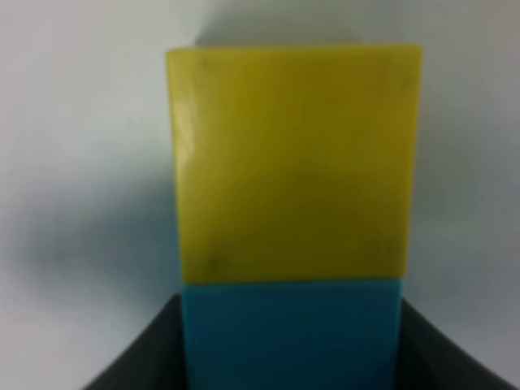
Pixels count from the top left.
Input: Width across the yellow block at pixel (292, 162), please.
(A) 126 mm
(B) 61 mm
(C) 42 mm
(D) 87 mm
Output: C
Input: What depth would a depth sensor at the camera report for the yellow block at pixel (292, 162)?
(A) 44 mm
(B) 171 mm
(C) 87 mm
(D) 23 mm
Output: C
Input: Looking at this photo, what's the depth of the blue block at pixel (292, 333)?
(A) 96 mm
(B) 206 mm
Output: A
